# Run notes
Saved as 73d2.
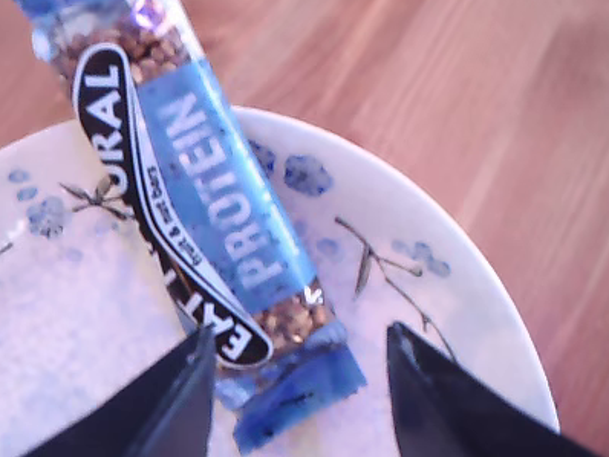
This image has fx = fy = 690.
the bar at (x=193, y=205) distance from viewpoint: 17.7 centimeters.
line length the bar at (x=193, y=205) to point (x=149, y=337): 5.2 centimeters.
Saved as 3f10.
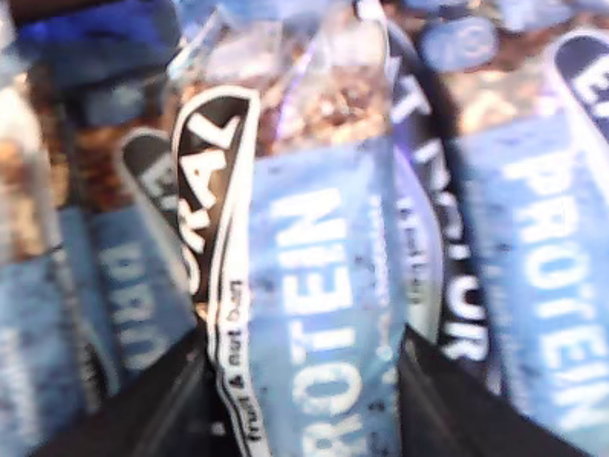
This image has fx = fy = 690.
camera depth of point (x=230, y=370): 10.1 centimeters.
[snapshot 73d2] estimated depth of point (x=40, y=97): 23.5 centimeters.
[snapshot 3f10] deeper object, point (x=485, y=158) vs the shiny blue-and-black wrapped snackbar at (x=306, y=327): Point (x=485, y=158).
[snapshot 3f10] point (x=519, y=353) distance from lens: 12.7 centimeters.
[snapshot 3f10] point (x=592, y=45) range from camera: 11.1 centimeters.
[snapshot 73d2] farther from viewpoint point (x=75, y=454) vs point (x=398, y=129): Point (x=398, y=129).
